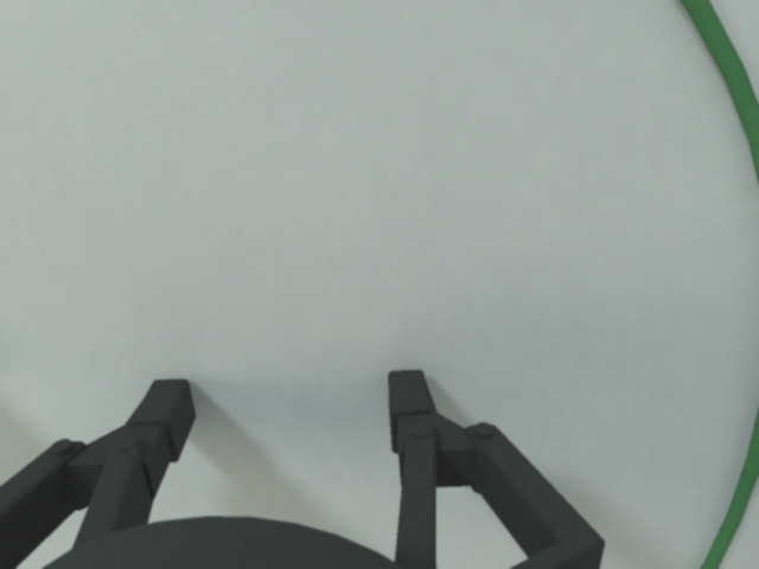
[request] What forward distance along the tool axis separates the fingertips from pixel (720, 266)?
[reply] 0.5 cm.
[request] Looking at the image, is pixel (720, 266) situated on the gripper's left or right?
[A] right
[B] left
[reply] A
[request] Please report the distance between the fingertips and pixel (728, 308).
[A] 12.6 cm
[B] 6.8 cm
[C] 3.7 cm
[D] 2.0 cm
[reply] A
[request] Pixel (734, 186), left of the hand or right of it?
[A] right
[B] left
[reply] A
[request] How far is it, along the gripper's heading, from the fingertips to pixel (734, 186)?
[reply] 0.6 cm.
[request] In the eye-in-hand camera, how far vertically is pixel (734, 186) from the gripper's approach line?
[A] 5.8 cm down
[B] 5.8 cm up
[reply] B
